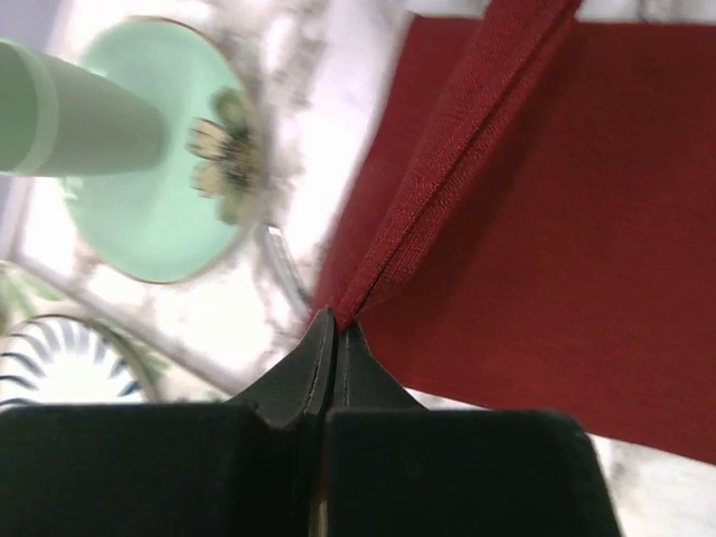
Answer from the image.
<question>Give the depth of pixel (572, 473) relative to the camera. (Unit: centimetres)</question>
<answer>about 3.1 cm</answer>
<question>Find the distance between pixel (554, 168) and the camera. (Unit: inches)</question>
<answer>about 10.5 in</answer>
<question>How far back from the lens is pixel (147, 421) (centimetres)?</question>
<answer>about 3.3 cm</answer>
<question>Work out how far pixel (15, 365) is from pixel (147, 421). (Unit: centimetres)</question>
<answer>about 51.4 cm</answer>
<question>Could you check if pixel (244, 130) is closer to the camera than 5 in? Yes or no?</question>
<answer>no</answer>
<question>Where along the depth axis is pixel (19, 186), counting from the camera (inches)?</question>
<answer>about 16.3 in</answer>
